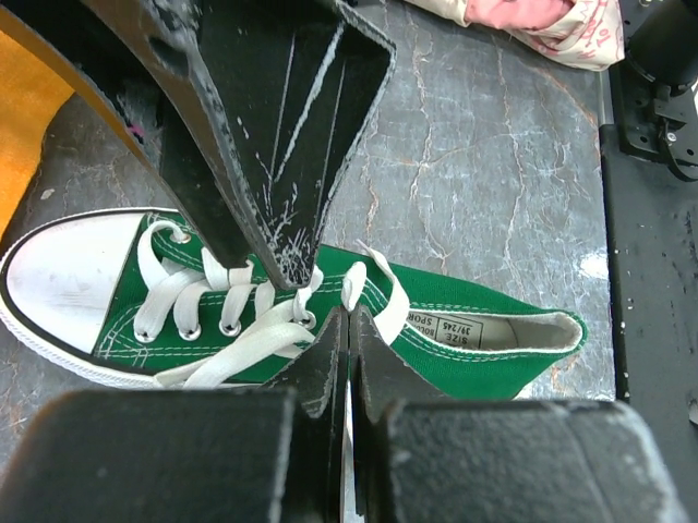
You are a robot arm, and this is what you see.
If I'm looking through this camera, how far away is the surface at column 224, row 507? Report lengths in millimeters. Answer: 29
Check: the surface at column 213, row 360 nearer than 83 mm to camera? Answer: no
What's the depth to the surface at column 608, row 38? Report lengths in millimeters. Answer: 331
